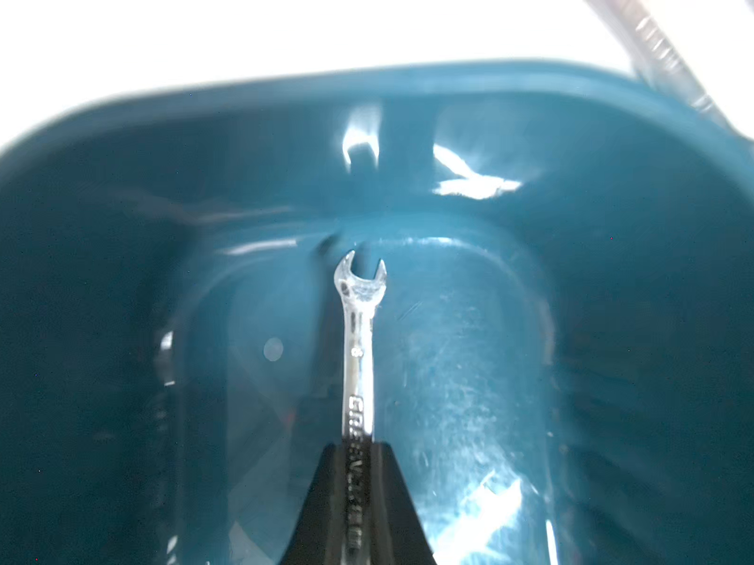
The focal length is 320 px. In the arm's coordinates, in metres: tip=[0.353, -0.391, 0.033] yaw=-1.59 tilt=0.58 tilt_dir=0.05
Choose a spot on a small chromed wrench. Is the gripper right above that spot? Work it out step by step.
Small chromed wrench: at (362, 293)
Going straight down, the gripper lands at: (360, 456)
Error right in the image ≈ 0.000 m
Error up in the image ≈ 0.046 m
Image right, in the arm's axes = (cos(yaw), sin(yaw)) = (cos(-1.59), sin(-1.59)) = (-0.019, -1.000)
Image up, in the arm's axes = (-sin(yaw), cos(yaw)) = (1.000, -0.019)
Move = error right × image right + error up × image up = 0.000 × (-0.019, -1.000) + 0.046 × (1.000, -0.019) = (0.046, -0.001) m
New position = tip + move = (0.353, -0.391) + (0.046, -0.001) = (0.399, -0.392) m
Length of the move = √(0.046² + (-0.001)²) = 0.046 m
Lined up (within 0.02 m)? 0.046 ≥ 0.02, so no
